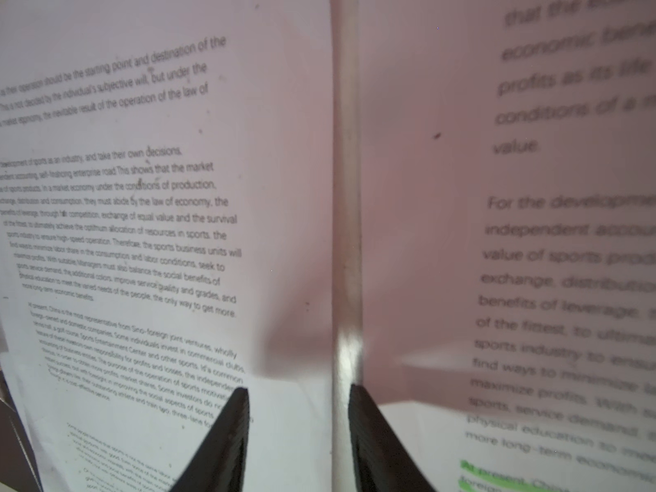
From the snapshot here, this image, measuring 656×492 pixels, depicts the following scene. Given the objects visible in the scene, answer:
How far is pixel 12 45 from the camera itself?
0.315 ft

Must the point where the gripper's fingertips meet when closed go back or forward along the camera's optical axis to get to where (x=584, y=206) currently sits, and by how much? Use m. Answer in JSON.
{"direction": "back", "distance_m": 0.022}

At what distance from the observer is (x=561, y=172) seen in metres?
0.071

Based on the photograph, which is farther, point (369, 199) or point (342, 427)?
point (342, 427)

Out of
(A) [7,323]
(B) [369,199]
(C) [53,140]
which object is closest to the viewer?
(B) [369,199]

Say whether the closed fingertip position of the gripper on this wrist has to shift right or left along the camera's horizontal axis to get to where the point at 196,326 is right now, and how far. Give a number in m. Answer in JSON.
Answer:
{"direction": "left", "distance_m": 0.043}

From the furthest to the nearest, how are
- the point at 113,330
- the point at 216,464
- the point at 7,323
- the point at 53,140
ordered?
the point at 7,323, the point at 113,330, the point at 53,140, the point at 216,464

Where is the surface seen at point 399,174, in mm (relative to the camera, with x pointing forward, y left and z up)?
(79, -19, 18)

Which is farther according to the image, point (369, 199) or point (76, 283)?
point (76, 283)

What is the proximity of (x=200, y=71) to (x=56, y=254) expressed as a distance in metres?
0.116

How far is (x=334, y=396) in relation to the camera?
0.104m

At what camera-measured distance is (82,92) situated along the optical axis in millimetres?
94

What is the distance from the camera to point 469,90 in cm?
7.0

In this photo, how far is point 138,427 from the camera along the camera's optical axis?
0.139 metres

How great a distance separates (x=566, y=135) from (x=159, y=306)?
0.467 ft

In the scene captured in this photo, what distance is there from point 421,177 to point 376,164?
0.48 inches

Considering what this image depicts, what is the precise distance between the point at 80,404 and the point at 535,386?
0.728 feet

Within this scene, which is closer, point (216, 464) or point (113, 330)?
point (216, 464)

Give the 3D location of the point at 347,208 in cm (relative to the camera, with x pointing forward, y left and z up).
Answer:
(8.4, -0.5, 1.1)

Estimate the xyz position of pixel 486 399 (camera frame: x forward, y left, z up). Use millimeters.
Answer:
(90, -47, -43)

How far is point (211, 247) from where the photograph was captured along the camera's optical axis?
0.099 m

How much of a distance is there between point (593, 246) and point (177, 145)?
0.121 meters

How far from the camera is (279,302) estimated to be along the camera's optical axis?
9.9 centimetres

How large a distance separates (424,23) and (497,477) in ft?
0.414

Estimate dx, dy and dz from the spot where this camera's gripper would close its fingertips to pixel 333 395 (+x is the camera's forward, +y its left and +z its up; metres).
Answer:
(0.011, -0.014, -0.002)

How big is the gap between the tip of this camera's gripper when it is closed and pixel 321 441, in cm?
3.1

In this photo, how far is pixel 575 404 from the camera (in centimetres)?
8.4
